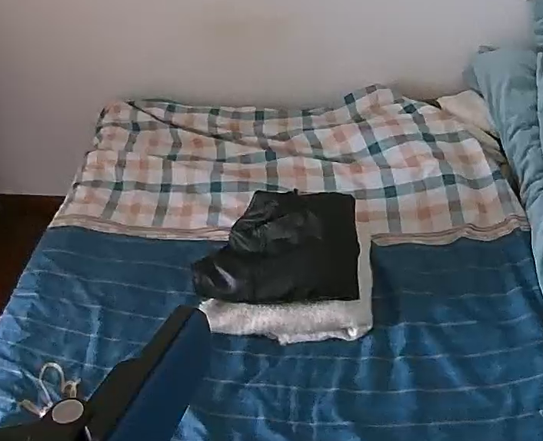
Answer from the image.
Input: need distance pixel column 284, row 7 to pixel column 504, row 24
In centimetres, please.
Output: Approx. 76.1 cm
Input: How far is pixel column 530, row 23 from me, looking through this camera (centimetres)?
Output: Approx. 133.7 cm
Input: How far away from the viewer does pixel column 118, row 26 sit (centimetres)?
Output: Approx. 153.5 cm
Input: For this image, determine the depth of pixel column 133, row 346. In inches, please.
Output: Approx. 43.8 in
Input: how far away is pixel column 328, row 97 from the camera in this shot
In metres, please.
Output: Approx. 1.679 m
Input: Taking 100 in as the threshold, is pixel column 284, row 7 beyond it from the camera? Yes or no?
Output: No
